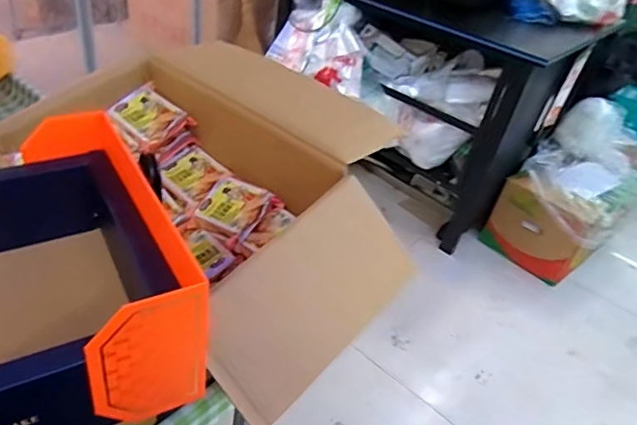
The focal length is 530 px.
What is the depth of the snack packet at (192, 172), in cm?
79.6
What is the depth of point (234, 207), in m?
0.731
